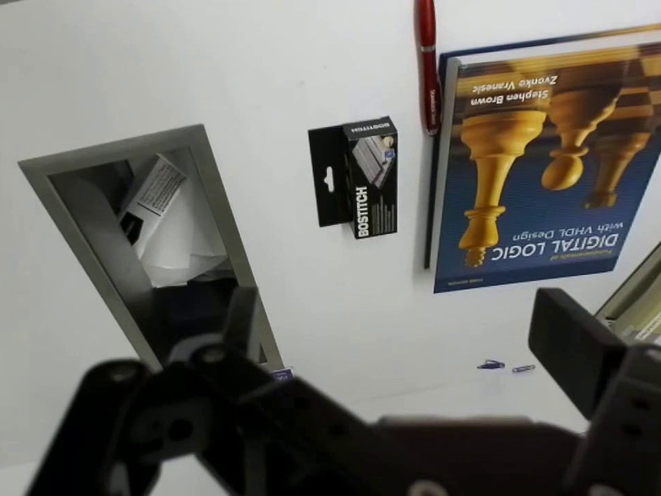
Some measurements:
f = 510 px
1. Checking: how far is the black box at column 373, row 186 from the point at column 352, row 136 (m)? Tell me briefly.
I'd say 0.053 m.
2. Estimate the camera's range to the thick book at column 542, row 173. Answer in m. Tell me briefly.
Its depth is about 0.459 m.
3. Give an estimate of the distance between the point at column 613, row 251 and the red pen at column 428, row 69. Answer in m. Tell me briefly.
The distance is about 0.284 m.
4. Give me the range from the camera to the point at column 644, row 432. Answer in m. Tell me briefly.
The point at column 644, row 432 sits about 0.088 m away.
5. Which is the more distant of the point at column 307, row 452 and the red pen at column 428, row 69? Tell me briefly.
The red pen at column 428, row 69 is more distant.
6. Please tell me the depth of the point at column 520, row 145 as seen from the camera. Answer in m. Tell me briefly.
Close to 0.438 m.
